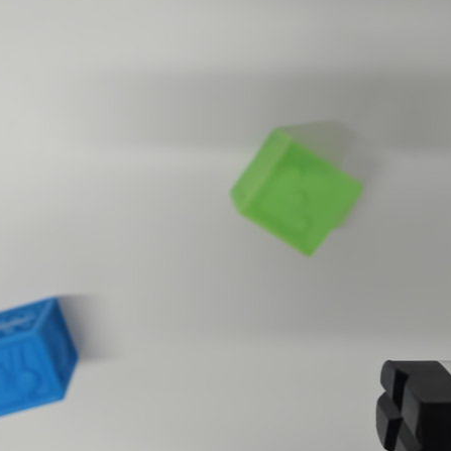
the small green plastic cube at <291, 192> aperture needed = 7.2 centimeters
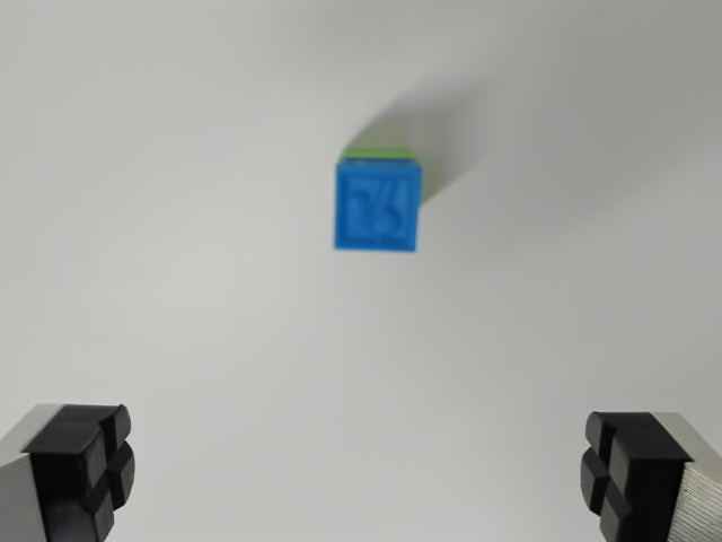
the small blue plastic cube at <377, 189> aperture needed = 5.2 centimeters
